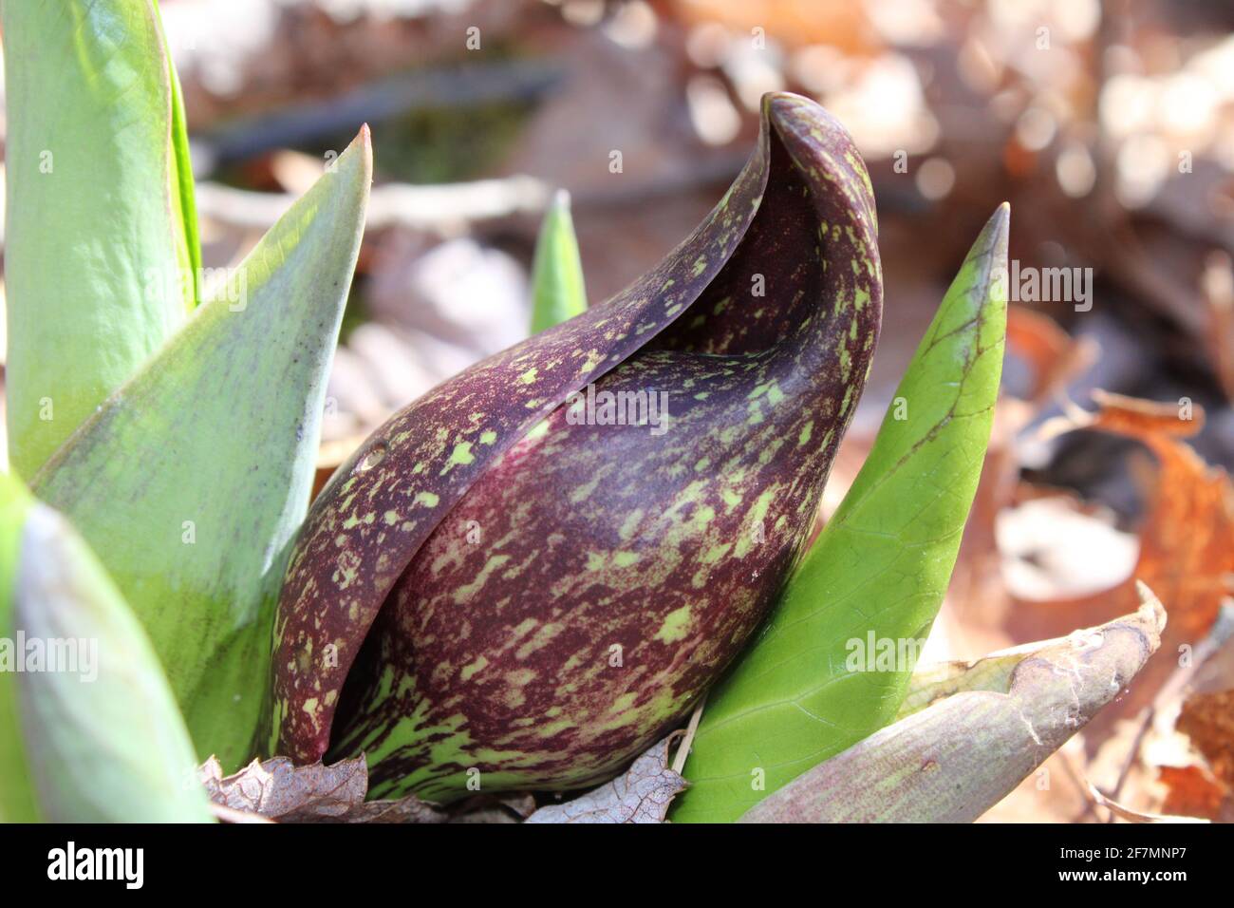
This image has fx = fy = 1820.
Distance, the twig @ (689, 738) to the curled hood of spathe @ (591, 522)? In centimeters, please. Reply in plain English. It's about 4.4 cm.
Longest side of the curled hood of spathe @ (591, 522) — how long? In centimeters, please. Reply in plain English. It comes to about 10.9 cm.
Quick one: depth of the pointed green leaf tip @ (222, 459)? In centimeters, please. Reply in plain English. Its depth is about 25.7 cm.
